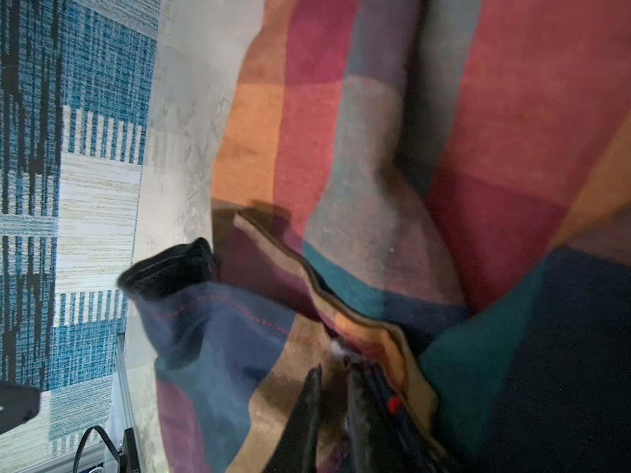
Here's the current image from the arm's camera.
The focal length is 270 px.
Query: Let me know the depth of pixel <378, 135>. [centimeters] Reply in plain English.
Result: From the lens, pixel <378, 135> is about 6.8cm away.
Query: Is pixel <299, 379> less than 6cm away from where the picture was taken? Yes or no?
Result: no
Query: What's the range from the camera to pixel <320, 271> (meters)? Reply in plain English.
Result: The z-distance from the camera to pixel <320, 271> is 0.086m.
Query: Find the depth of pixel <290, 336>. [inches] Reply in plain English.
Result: Seen from the camera, pixel <290, 336> lies at a depth of 3.9in.
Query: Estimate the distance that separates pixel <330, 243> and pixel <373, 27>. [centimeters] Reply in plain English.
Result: Pixel <373, 27> lies at a distance from pixel <330, 243> of about 5.6cm.
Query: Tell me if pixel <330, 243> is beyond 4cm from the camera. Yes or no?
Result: yes
